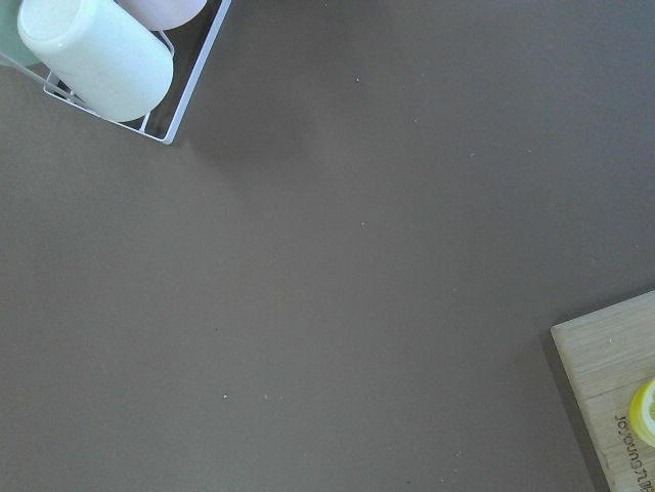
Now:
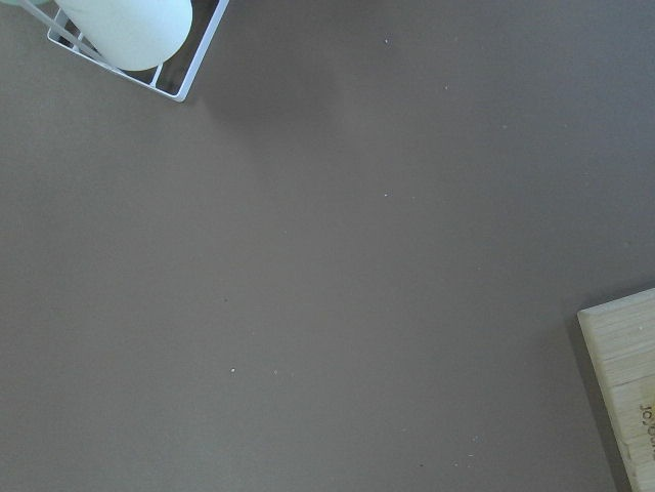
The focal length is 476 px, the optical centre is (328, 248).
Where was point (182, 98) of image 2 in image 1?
[170, 141]
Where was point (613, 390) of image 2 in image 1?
[588, 401]
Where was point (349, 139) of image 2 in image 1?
[326, 173]
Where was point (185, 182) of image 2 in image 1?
[175, 219]
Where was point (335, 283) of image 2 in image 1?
[318, 308]
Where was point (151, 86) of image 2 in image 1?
[140, 131]
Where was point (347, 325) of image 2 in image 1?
[331, 348]
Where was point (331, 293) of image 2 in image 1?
[315, 318]
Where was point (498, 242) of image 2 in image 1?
[472, 263]
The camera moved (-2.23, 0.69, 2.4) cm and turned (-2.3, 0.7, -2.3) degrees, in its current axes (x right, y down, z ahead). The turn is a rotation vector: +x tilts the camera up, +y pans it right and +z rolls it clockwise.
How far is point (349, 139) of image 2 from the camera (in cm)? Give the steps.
Same point in image 1: (326, 173)
Lens distortion: small
Without the rotation = (326, 173) rotated by (2.3, -0.7, 2.3) degrees = (324, 153)
Parallax in x = 324 - 349 = -25 px
Pixels from centre = 324 - 328 = -4 px
Depth = (focal length · move right - pixels from centre · move ahead) / parallax = (476 · (-2.23) - (-4) · 2.4) / (-25) = (-1061.48 - (-9.6)) / (-25) = -1051.88 / (-25) = 42.1 cm
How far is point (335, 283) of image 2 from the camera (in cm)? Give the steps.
Same point in image 1: (318, 308)
Lens distortion: small
Without the rotation = (318, 308) rotated by (2.3, -0.7, 2.3) degrees = (310, 288)
Parallax in x = 310 - 335 = -25 px
Pixels from centre = 310 - 328 = -18 px
Depth = (focal length · move right - pixels from centre · move ahead) / parallax = (476 · (-2.23) - (-18) · 2.4) / (-25) = (-1061.48 - (-43.2)) / (-25) = -1018.28 / (-25) = 40.7 cm
